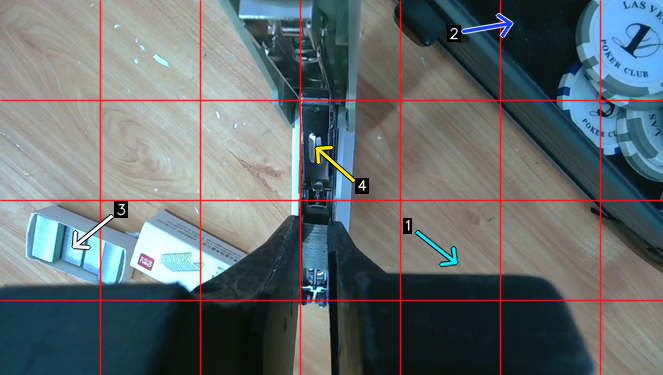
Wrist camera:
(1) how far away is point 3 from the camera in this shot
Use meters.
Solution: 0.190
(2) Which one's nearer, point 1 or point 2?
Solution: point 2
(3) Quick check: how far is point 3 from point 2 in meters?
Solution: 0.241
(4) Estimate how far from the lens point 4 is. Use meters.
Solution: 0.130
